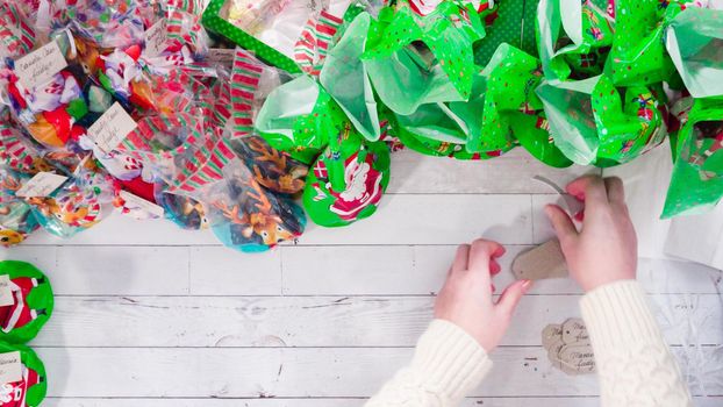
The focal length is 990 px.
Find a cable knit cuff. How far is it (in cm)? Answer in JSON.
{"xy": [450, 361], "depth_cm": 131.3}
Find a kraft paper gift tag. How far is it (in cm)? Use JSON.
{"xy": [541, 262], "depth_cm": 144.1}
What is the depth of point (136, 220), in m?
1.487
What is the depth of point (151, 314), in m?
1.490
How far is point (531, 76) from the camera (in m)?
1.209
